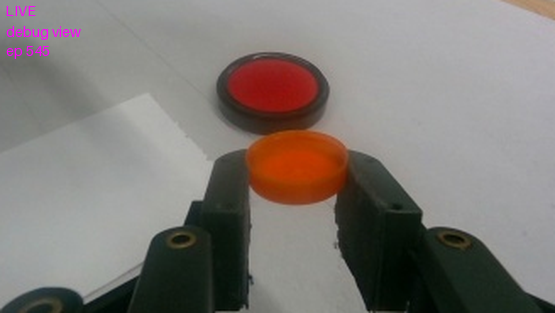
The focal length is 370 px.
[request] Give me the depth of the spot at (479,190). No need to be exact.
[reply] around 19 cm
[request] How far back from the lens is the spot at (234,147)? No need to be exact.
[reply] around 20 cm
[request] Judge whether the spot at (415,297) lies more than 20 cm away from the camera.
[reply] no
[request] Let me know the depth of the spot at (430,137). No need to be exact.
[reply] around 22 cm
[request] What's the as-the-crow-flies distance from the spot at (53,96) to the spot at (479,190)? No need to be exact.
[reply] around 25 cm
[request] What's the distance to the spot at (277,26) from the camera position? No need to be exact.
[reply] around 30 cm
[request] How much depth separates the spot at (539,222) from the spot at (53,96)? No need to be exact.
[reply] around 5 cm
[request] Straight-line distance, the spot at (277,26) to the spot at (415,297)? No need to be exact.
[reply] around 27 cm
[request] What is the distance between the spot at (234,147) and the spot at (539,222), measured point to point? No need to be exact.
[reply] around 16 cm
